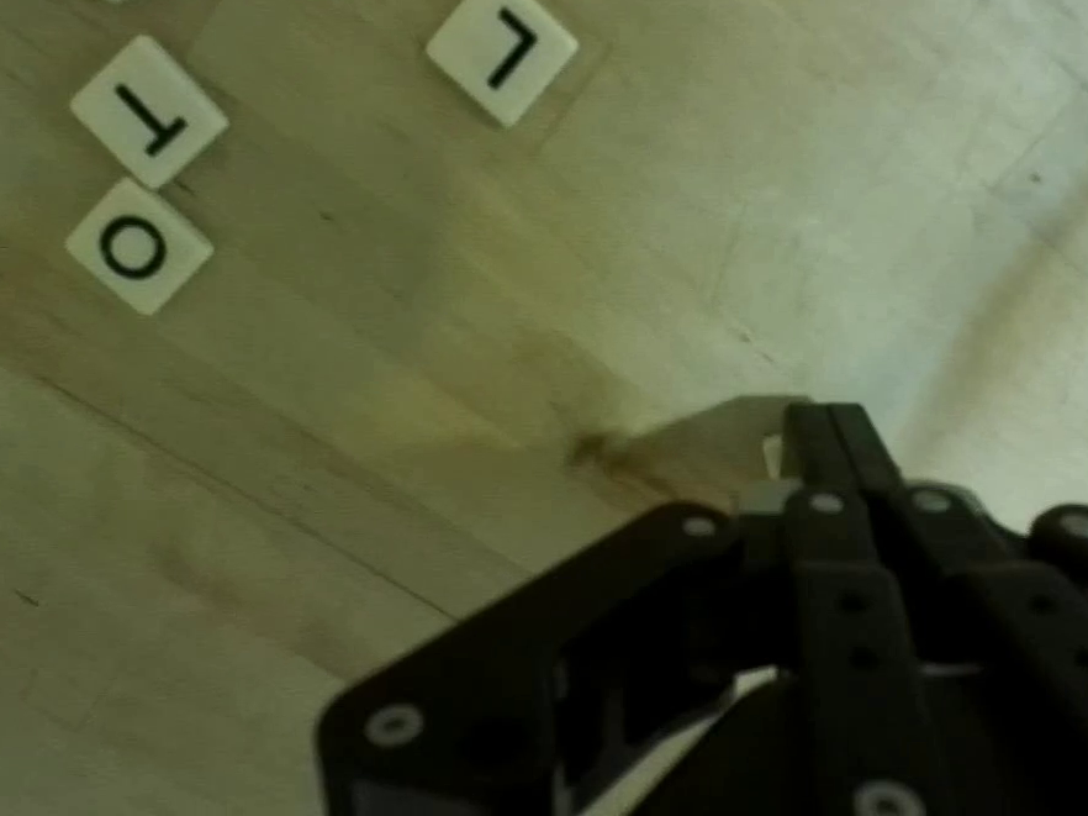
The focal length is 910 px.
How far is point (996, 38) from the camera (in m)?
0.156
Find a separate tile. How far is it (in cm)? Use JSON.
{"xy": [505, 46], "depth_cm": 15.1}
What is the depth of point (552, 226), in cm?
16.6
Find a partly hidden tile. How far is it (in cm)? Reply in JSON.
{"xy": [142, 249], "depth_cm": 16.1}
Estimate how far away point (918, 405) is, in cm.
18.0
